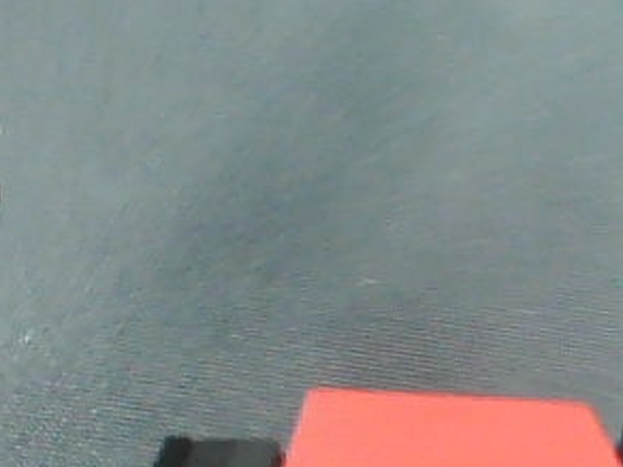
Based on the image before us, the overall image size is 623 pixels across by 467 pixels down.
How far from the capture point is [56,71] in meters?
0.32

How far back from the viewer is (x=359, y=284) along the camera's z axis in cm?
29.8

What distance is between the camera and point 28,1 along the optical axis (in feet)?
1.09

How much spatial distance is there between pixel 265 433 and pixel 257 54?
0.11 meters

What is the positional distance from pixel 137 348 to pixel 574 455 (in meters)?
0.21

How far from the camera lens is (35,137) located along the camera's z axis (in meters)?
0.32

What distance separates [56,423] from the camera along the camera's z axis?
291 mm

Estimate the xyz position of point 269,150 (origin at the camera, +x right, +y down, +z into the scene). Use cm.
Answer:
(-1.2, -2.4, 31.2)

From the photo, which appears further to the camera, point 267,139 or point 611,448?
point 267,139

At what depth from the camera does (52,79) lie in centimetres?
32.3

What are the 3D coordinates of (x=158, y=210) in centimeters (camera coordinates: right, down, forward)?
(-4.3, -0.7, 30.8)

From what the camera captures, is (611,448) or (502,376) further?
(502,376)

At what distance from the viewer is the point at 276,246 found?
30.2 cm

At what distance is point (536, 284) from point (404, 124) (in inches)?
2.43

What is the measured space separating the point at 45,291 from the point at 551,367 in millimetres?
141

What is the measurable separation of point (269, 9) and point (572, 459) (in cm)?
24.5

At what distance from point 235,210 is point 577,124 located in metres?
0.10

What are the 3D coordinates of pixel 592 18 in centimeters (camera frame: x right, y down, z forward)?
(8.7, -6.7, 31.9)

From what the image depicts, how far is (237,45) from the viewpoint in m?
0.32

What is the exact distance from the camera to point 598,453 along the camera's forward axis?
0.10 metres

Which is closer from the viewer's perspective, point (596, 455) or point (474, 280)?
point (596, 455)
